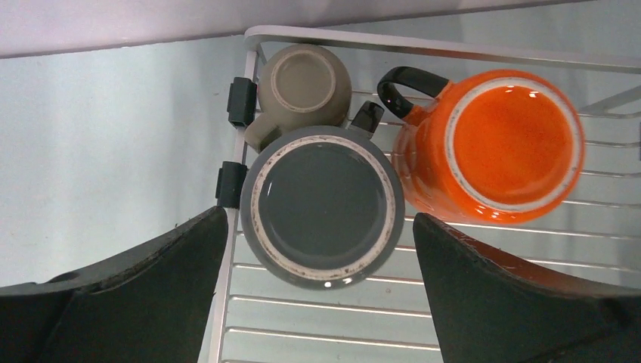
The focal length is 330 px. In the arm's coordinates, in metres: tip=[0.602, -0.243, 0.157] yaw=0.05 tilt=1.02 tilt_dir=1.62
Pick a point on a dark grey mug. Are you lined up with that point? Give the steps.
Dark grey mug: pixel (323, 203)
Spot straight below the gripper: (318, 221)
Gap right in the image ≈ 0.002 m
Gap up in the image ≈ 0.009 m
Image right, in the arm's axes = (cos(yaw), sin(yaw)) = (cos(0.05), sin(0.05)) = (0.999, 0.050)
Image up, in the arm's axes = (-sin(yaw), cos(yaw)) = (-0.050, 0.999)
Move = gap right × image right + gap up × image up = 0.002 × (0.999, 0.050) + 0.009 × (-0.050, 0.999) = (0.002, 0.009) m
Goal = tip + move = (0.602, -0.243) + (0.002, 0.009) = (0.604, -0.234) m
Distance to move = √(0.002² + 0.009²) = 0.009 m
Lined up (within 0.02 m)? 0.009 < 0.02, so yes
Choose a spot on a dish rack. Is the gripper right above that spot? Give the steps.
Dish rack: pixel (281, 323)
Spot straight below the gripper: (318, 221)
Gap right in the image ≈ -0.032 m
Gap up in the image ≈ -0.085 m
Image right, in the arm's axes = (cos(yaw), sin(yaw)) = (cos(0.05), sin(0.05)) = (0.999, 0.050)
Image up, in the arm's axes = (-sin(yaw), cos(yaw)) = (-0.050, 0.999)
Move = gap right × image right + gap up × image up = -0.032 × (0.999, 0.050) + (-0.085) × (-0.050, 0.999) = (-0.028, -0.087) m
Goal = tip + move = (0.602, -0.243) + (-0.028, -0.087) = (0.574, -0.330) m
Distance to move = √((-0.028)² + (-0.087)²) = 0.091 m
Lined up (within 0.02 m)? 0.091 ≥ 0.02, so no
